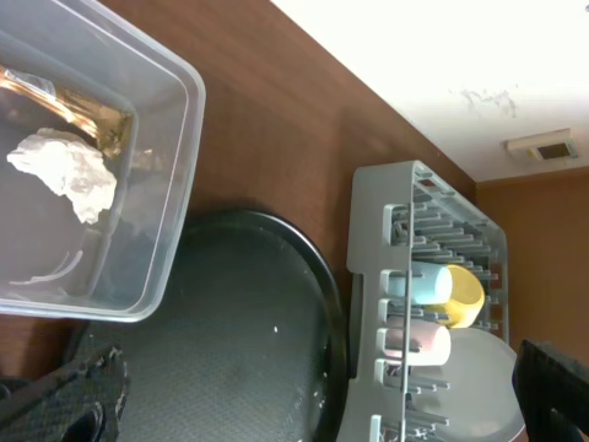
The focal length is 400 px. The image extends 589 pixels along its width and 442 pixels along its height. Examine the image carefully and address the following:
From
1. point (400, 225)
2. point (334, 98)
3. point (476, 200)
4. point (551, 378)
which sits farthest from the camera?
point (476, 200)

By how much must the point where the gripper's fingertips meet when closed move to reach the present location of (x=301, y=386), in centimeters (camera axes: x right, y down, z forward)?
(0.3, 17.4, 40.7)

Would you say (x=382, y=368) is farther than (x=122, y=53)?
Yes

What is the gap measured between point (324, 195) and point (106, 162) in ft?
1.03

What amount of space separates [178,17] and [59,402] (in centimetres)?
43.3

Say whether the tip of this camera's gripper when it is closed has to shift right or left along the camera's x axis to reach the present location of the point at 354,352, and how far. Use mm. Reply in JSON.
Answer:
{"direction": "right", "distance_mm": 78}

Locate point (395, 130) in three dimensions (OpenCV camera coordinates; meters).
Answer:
(0.196, -0.174, 0.756)

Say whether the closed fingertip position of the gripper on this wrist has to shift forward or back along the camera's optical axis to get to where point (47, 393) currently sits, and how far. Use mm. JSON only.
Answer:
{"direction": "back", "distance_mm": 22}

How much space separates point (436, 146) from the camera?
892 millimetres

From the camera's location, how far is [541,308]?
2.969 ft

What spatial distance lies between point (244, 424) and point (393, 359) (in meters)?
0.21

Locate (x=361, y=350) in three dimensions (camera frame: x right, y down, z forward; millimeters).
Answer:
(93, 179, 545)

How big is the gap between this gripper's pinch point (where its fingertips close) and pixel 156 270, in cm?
20.1

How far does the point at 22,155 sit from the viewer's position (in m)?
0.28

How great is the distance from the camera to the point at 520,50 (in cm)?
56.3

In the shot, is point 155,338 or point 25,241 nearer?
point 25,241

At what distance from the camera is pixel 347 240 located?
0.61m

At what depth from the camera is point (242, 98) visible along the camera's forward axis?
1.568ft

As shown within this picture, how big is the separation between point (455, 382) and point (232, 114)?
1.716ft

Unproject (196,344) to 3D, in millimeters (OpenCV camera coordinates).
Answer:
(-95, 122, 400)

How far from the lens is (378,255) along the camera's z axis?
1.862ft

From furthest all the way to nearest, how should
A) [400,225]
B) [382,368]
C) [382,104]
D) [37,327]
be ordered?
[382,104] > [400,225] > [382,368] > [37,327]

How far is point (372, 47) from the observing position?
23.45 inches

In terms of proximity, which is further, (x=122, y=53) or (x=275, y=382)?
(x=275, y=382)

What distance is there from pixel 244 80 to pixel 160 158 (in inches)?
8.38

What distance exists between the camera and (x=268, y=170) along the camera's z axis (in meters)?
0.50
